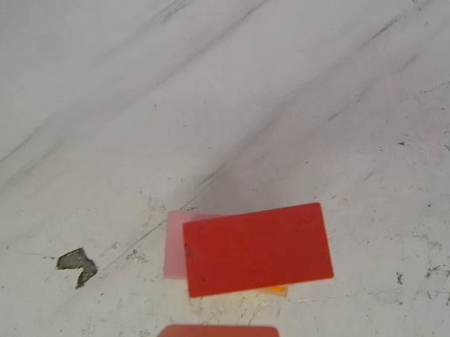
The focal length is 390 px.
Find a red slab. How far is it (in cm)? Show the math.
Pixel: (257, 249)
Edge pixels: (186, 261), (328, 240)
Apparent size = √((328 - 186)² + (261 - 240)²) = 144 px
Real size ≈ 5.9 cm
Distance = focal length · real size / apparent size = 390 · 5.9 / 144 = 16.0 cm
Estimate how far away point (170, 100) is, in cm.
33.2
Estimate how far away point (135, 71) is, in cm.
34.2
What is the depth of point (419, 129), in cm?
30.8
